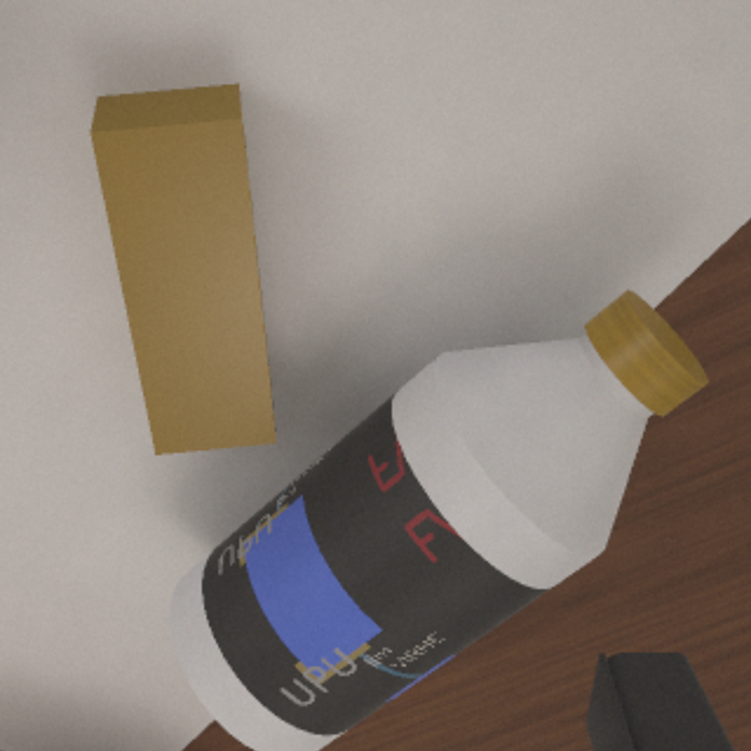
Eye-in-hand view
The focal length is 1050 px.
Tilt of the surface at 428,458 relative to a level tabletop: 63°
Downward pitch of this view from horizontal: 52°
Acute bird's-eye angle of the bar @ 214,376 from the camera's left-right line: 89°
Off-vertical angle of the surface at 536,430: 37°
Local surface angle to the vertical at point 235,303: 90°
